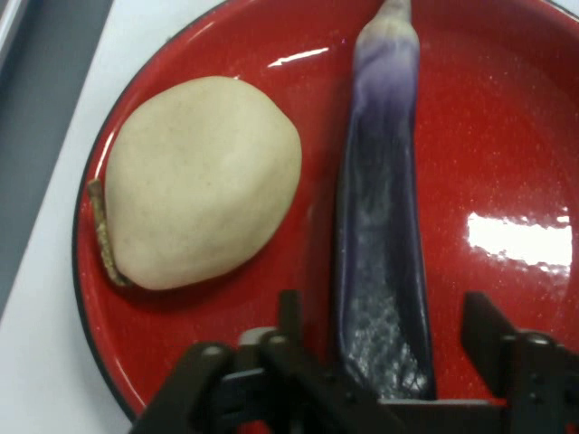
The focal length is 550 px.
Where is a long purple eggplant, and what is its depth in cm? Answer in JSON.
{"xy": [381, 282], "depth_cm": 20.5}
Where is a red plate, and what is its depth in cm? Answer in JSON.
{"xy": [498, 127], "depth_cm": 25.7}
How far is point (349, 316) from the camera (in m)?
0.201
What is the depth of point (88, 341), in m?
0.210
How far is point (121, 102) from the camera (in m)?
0.238
